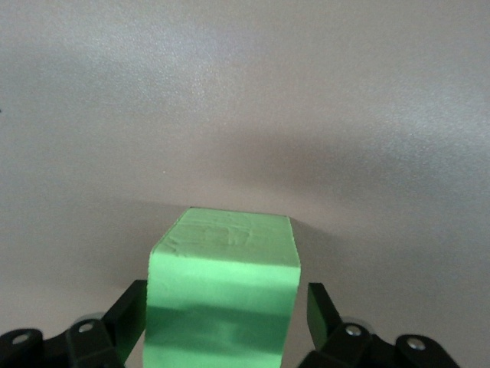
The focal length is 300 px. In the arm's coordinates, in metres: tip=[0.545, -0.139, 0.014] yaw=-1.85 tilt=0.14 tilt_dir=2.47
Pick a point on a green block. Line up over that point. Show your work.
Green block: pixel (223, 271)
Spot straight below the gripper: (228, 299)
Gap right in the image ~ 0.004 m
Gap up in the image ~ 0.039 m
Image right, in the arm's axes = (cos(yaw), sin(yaw)) = (cos(-1.85), sin(-1.85)) = (-0.276, -0.961)
Image up, in the arm's axes = (-sin(yaw), cos(yaw)) = (0.961, -0.276)
Move = gap right * image right + gap up * image up = 0.004 * (-0.276, -0.961) + 0.039 * (0.961, -0.276) = (0.036, -0.015) m
New position = tip + move = (0.545, -0.139) + (0.036, -0.015) = (0.581, -0.154) m
Distance to move = sqrt(0.036**2 + (-0.015)**2) = 0.039 m
Already lined up (within 0.02 m)? 0.039 >= 0.02, so no
